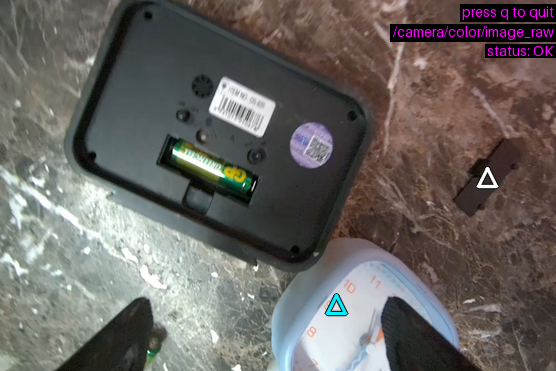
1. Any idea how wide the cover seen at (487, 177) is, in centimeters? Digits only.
2.3
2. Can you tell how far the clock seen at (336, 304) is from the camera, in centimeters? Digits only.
14.4
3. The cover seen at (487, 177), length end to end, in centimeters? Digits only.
6.4
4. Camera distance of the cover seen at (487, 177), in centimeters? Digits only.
17.7
